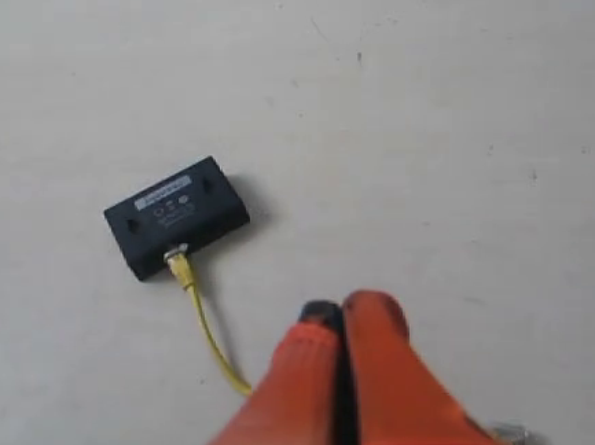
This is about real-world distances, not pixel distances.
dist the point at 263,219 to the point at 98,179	5 inches
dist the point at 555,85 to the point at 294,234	9 inches
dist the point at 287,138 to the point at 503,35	8 inches
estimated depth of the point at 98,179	20 inches
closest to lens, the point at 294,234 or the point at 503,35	the point at 294,234
